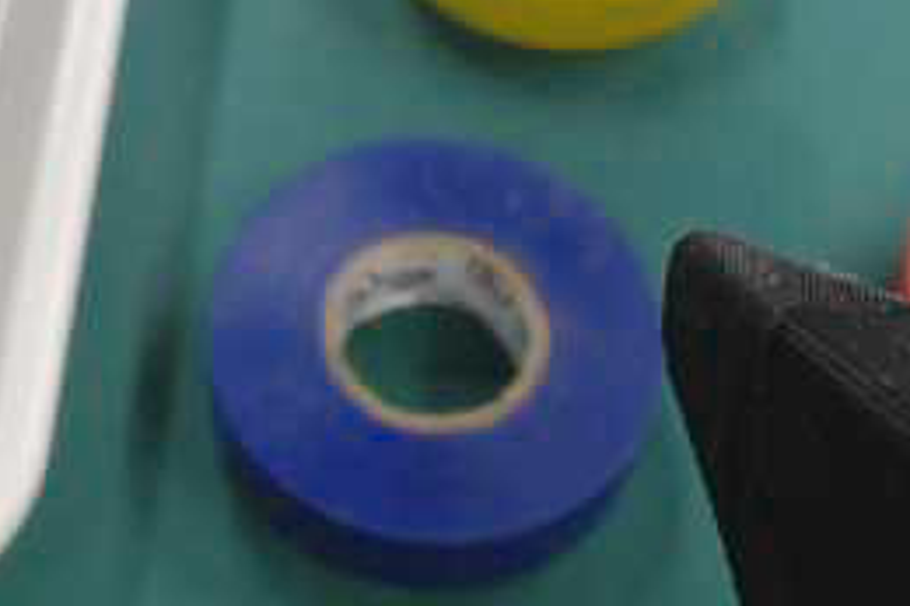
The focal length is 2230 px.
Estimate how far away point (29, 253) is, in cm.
33.8
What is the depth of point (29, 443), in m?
0.32
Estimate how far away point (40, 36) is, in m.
0.39
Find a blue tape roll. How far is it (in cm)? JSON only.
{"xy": [421, 499], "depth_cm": 34.6}
